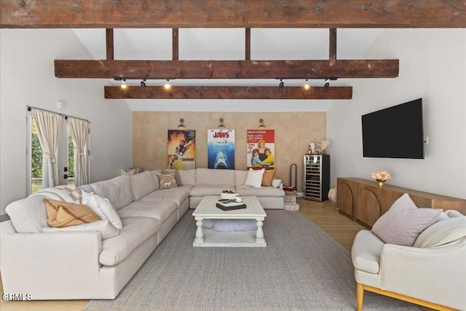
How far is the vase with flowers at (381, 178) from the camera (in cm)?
393.2
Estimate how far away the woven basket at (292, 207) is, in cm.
542.2
